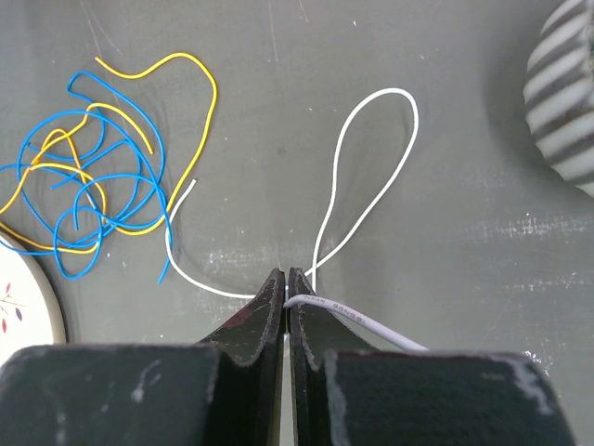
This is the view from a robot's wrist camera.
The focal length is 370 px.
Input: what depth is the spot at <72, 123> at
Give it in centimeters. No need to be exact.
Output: Somewhere near 28 centimeters.
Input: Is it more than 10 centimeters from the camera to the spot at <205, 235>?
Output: Yes
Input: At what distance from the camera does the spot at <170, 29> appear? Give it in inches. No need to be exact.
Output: I'd say 10 inches.
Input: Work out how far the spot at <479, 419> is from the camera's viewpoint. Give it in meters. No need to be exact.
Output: Approximately 0.03 meters.
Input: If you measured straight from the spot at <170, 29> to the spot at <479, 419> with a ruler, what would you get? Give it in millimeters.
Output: Estimated: 282 millimeters.
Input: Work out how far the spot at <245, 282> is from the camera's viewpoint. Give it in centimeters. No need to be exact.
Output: Close to 23 centimeters.
